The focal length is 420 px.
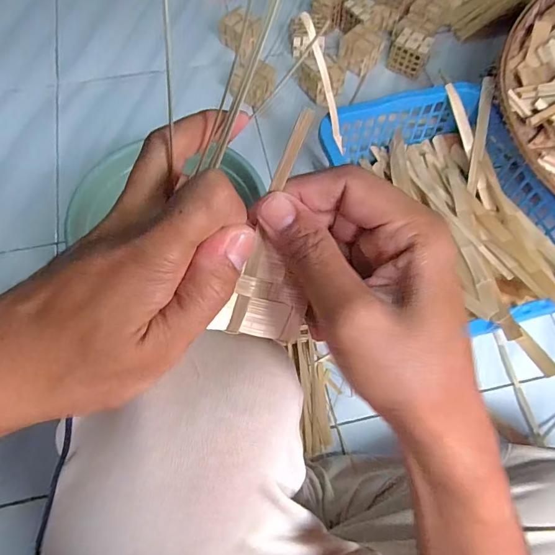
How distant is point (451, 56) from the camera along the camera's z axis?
938 mm

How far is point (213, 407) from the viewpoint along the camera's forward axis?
0.615ft

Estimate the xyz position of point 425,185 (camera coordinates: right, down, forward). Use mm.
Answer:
(249, -154, 706)

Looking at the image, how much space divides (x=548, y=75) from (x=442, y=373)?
0.725 meters

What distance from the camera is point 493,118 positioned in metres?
0.701

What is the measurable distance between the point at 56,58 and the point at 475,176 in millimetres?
863

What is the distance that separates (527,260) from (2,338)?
2.086 ft

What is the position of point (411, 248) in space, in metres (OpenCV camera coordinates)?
(0.055, -0.012, 0.173)

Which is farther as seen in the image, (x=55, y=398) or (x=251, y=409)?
(x=251, y=409)

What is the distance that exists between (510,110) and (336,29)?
18.45 inches

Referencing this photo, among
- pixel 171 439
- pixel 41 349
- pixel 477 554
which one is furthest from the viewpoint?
pixel 477 554

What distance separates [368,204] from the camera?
178 millimetres

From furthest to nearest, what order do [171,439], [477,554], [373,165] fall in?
1. [373,165]
2. [477,554]
3. [171,439]

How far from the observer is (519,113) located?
2.179 ft

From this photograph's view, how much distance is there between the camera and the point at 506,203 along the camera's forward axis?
0.683 m

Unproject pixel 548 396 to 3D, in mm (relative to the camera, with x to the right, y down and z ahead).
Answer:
(411, 180, 637)

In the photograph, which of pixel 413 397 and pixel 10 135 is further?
pixel 10 135

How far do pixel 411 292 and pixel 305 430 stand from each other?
1.581ft

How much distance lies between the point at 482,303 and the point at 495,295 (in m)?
0.022

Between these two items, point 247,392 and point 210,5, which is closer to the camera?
point 247,392

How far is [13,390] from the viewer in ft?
0.523

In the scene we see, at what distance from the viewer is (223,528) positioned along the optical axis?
8.06 inches

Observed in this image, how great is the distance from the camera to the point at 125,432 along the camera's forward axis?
0.186m
